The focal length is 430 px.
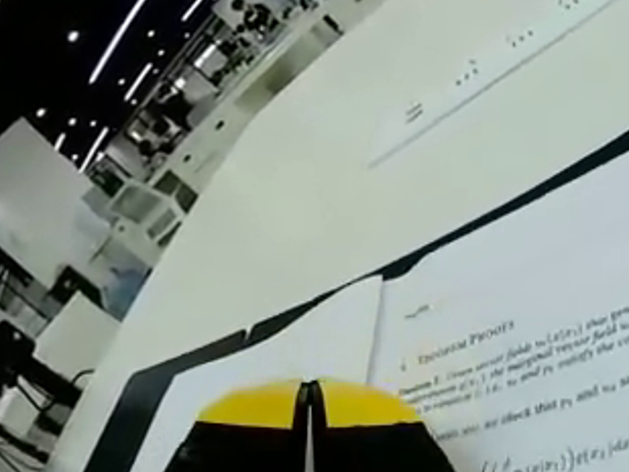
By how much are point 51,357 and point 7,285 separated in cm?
373.0

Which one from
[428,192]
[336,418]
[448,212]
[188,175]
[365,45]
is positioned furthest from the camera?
[188,175]

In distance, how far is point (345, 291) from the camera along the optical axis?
18.7cm

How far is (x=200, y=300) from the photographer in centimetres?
36.2

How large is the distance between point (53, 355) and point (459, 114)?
198.5 centimetres

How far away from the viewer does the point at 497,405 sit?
0.326 ft

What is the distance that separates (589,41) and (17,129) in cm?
530.1

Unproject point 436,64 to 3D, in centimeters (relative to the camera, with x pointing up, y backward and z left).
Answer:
(13.3, -31.0, -9.7)

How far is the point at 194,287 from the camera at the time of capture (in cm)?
40.4

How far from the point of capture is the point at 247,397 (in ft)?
0.32

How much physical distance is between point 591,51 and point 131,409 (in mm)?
391

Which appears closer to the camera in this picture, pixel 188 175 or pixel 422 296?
pixel 422 296

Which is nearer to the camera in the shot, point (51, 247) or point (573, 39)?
point (573, 39)

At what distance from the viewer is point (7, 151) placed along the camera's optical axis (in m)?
3.79

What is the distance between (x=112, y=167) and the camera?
16.233 ft

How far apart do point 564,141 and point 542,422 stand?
11.0cm

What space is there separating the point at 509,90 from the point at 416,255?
0.11 meters

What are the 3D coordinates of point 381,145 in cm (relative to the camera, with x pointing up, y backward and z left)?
(6.2, -28.9, -4.6)

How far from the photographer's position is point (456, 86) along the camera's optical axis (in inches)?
10.05

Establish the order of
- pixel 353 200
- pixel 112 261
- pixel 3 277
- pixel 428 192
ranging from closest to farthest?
pixel 428 192 → pixel 353 200 → pixel 112 261 → pixel 3 277

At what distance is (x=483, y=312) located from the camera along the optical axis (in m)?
0.12

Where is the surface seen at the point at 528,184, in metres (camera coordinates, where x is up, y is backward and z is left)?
(0.018, -0.150, -0.082)

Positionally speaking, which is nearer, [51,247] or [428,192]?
[428,192]
